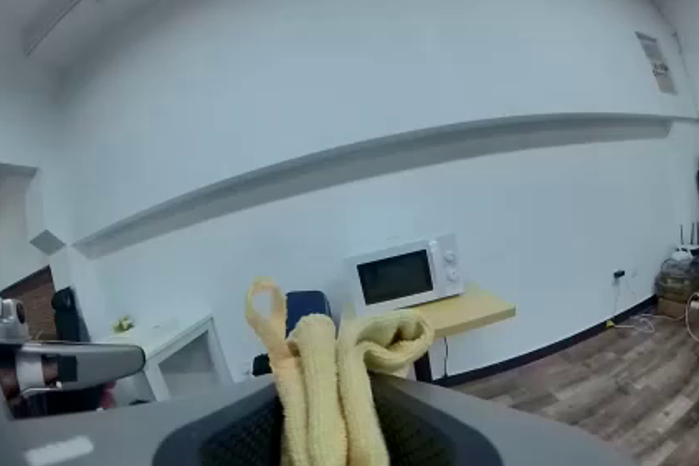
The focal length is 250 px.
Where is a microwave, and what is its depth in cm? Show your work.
Location: (412, 273)
Opposite edges: (349, 287), (459, 263)
Span in the image = √((459 - 349)² + (287 - 263)²) = 113 px
True span ≈ 43.3 cm
Distance = focal length × true span / span in the image = 250 × 43.3 / 113 = 95.8 cm
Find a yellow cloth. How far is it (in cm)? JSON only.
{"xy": [336, 458], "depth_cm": 6.7}
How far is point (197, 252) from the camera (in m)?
1.44
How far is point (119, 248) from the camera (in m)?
1.50
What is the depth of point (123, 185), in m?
1.27
